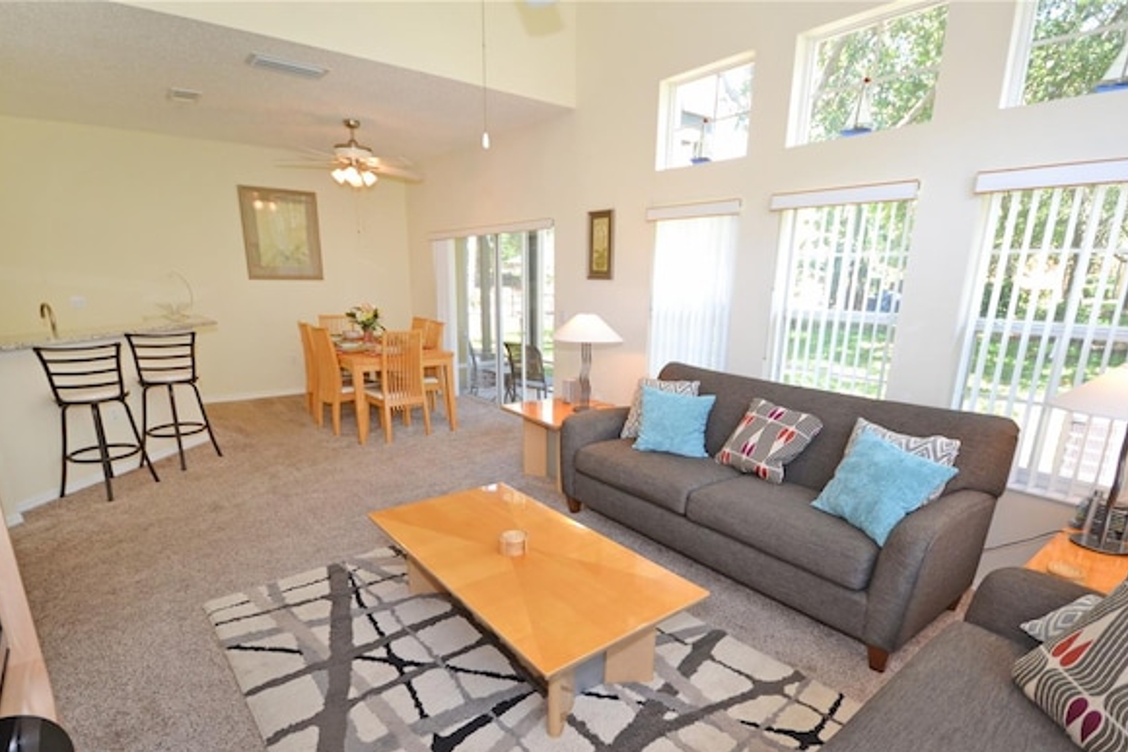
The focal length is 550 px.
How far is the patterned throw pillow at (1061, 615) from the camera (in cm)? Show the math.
Edges: (1026, 634), (1103, 599)
Physical size ≈ 22.5 cm
Apparent size = √((1103 - 1026)² + (634 - 599)²) = 85 px
Distance = focal length · physical size / apparent size = 550 · 22.5 / 85 = 145.6 cm
